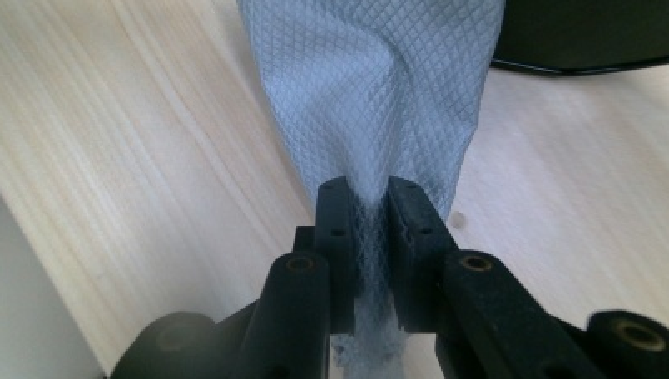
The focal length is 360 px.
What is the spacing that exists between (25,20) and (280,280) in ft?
0.55

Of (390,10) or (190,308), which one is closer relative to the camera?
(390,10)

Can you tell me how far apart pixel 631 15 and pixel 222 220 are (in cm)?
17.3

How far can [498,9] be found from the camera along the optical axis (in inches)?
3.53

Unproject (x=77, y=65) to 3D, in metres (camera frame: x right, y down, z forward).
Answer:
(-0.105, -0.051, 0.146)

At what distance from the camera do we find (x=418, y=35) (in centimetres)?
9.4

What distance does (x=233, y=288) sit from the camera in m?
0.14

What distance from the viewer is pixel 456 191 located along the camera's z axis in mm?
137

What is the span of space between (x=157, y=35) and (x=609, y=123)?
17.9cm

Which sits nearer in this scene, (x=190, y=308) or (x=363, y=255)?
(x=363, y=255)

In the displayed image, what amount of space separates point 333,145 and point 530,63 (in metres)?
0.09

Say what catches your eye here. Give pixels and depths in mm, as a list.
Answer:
- pale blue quilted cloth (375, 87): 91 mm

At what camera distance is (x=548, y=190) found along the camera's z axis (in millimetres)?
136

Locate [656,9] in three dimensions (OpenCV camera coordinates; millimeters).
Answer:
(118, -66, 131)

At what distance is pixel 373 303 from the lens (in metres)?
0.09

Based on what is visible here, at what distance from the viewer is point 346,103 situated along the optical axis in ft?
0.31

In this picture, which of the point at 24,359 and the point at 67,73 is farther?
the point at 24,359

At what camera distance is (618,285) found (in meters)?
0.13
